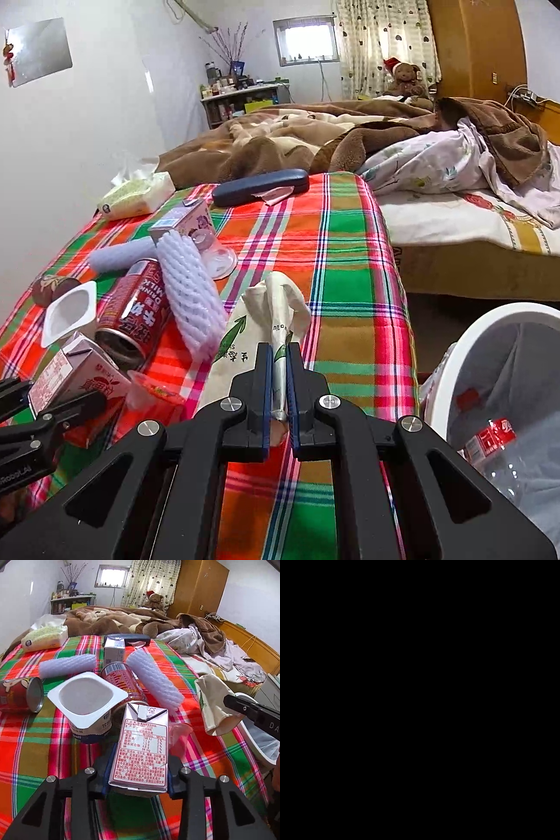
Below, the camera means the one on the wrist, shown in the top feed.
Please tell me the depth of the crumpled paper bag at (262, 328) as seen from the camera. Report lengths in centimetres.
Looks like 13.3 centimetres.
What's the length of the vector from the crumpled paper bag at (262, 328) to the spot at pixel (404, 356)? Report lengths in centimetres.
Approximately 10.7 centimetres.
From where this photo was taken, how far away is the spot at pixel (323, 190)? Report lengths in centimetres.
Looks like 37.2 centimetres.
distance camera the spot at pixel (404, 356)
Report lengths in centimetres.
16.7 centimetres from the camera.
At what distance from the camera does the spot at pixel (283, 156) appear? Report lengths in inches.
21.9 inches or so.
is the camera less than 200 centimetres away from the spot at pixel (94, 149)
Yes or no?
Yes.
